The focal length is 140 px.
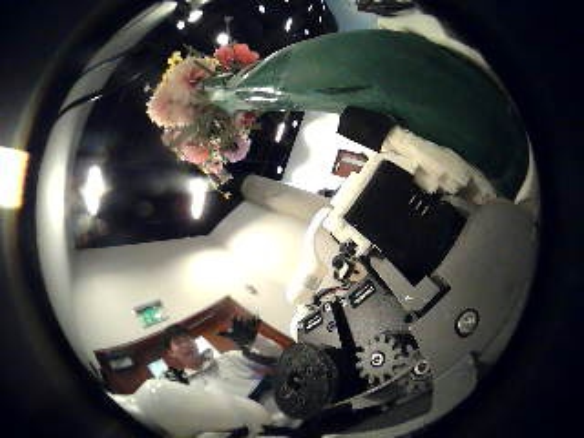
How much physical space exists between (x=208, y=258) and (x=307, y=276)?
7.434 feet

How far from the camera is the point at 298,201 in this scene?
2.906 m

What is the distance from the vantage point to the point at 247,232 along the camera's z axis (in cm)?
285.4

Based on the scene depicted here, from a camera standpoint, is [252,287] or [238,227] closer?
[252,287]

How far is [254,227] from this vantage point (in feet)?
9.763

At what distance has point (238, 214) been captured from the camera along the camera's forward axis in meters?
3.309

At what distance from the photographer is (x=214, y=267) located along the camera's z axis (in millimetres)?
1947

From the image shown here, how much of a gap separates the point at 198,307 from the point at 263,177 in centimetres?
305.6

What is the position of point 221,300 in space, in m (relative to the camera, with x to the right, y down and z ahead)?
(-0.804, 1.026, 1.411)

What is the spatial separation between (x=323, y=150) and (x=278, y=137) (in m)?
1.678

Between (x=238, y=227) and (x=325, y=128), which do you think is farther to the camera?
(x=325, y=128)

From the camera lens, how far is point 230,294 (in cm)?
157.1

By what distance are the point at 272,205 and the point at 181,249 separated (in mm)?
2114

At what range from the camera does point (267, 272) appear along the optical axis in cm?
216.3

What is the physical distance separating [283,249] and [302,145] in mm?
4070

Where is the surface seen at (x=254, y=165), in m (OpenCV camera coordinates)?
(-0.977, -1.488, 3.846)

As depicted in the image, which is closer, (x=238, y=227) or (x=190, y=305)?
(x=190, y=305)

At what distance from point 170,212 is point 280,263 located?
2.290m

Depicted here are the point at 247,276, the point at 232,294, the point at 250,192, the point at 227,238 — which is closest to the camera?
the point at 232,294

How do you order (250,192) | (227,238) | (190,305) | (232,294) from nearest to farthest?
(190,305) < (232,294) < (227,238) < (250,192)

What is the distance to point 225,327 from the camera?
1.218 m

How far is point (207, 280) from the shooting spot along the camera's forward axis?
64.83 inches

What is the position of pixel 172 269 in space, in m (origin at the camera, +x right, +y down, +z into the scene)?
(-1.659, 0.767, 1.526)
